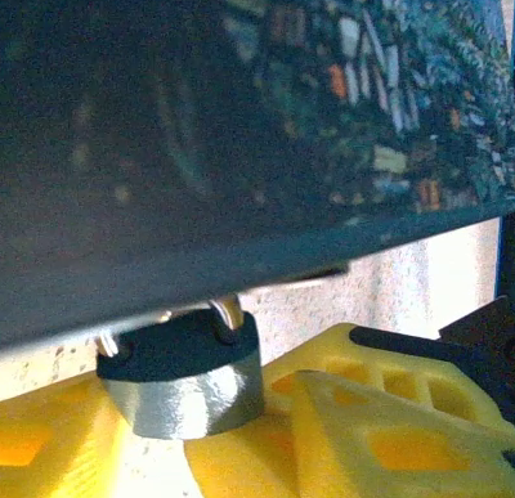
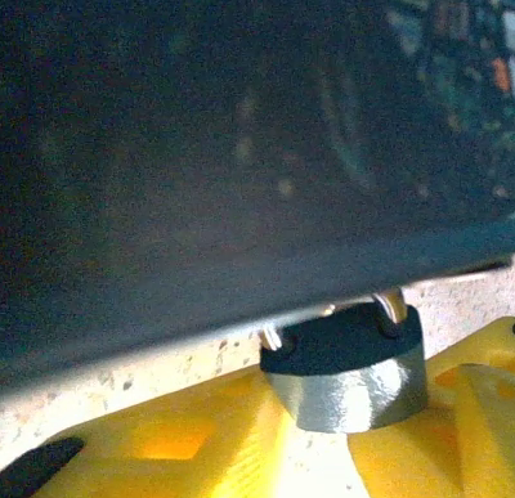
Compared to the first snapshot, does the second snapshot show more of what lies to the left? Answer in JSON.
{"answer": "yes"}

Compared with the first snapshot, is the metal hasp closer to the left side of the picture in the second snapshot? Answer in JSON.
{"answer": "no"}

